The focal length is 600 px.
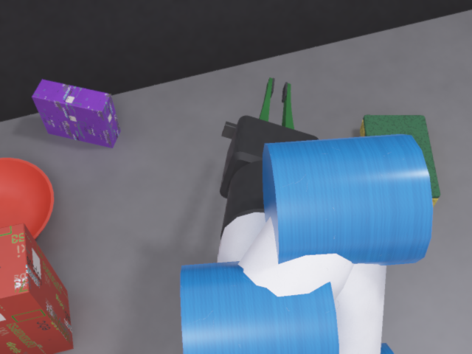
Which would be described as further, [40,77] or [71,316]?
[40,77]

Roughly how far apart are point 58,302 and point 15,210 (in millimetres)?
155

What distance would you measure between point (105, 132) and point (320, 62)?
0.995ft

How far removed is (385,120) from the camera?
71.5 cm

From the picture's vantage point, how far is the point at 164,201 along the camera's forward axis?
689mm

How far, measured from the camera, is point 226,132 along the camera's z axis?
1.677 ft

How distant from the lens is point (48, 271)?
55.7 cm

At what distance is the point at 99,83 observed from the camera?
3.157 feet

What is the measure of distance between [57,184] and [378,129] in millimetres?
383

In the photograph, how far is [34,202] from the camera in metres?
0.681

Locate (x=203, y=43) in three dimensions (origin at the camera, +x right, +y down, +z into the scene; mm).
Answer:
(-53, -213, 961)

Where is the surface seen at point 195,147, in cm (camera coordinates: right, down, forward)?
(-4.9, -3.5, 73.0)

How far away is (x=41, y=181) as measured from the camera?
0.674 m

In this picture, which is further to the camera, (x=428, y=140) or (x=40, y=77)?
(x=40, y=77)

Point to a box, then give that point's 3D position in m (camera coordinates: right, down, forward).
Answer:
(77,113), at (-0.180, -0.073, 0.684)

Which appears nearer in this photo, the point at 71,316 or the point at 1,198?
the point at 71,316

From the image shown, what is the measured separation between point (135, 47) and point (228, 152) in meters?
0.477

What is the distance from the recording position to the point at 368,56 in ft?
2.658
